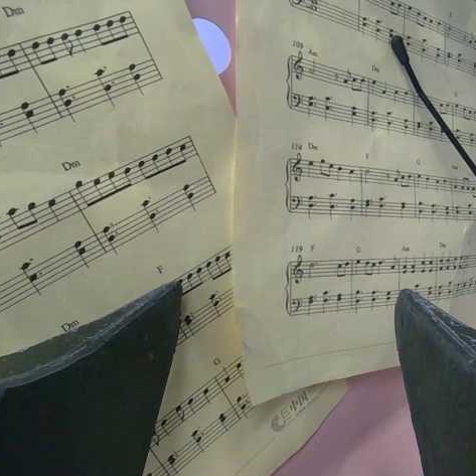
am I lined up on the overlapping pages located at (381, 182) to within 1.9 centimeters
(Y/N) N
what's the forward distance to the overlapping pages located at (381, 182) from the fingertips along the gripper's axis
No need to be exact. Roughly 0.07 meters
